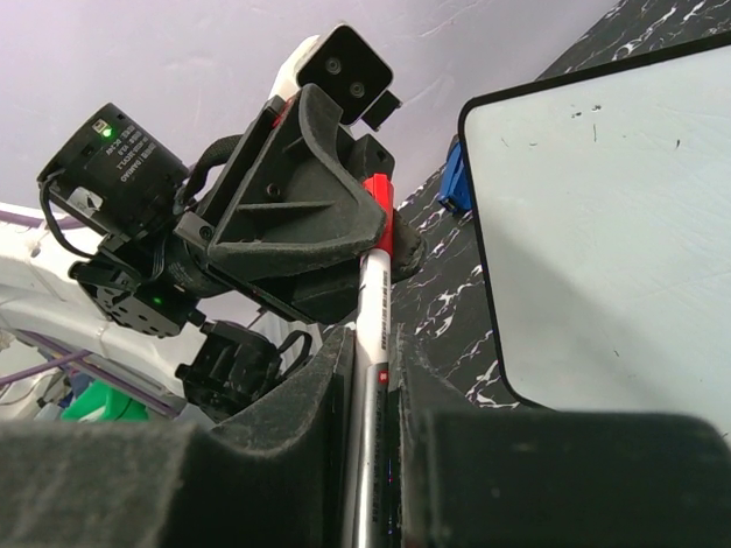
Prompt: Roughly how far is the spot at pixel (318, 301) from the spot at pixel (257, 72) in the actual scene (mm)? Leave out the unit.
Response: 545

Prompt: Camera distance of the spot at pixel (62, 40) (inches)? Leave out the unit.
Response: 24.0

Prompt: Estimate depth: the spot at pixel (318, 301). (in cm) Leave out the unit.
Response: 21.1

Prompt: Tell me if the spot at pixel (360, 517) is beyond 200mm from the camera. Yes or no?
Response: no

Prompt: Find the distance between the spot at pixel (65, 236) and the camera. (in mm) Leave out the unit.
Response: 362

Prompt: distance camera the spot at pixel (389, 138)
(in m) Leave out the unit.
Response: 0.741

